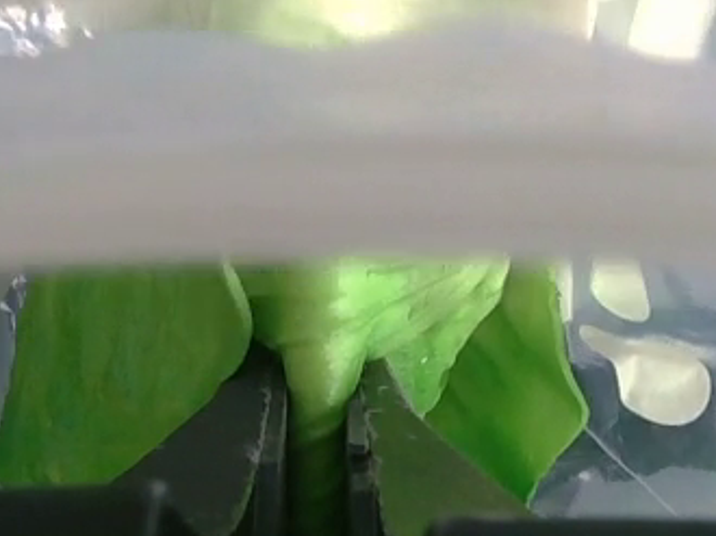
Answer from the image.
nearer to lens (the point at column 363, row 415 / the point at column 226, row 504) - The point at column 226, row 504
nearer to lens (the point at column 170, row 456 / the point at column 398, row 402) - The point at column 170, row 456
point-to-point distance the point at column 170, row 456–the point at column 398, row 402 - 3.2 centimeters
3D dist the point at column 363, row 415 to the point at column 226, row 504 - 3.1 centimeters
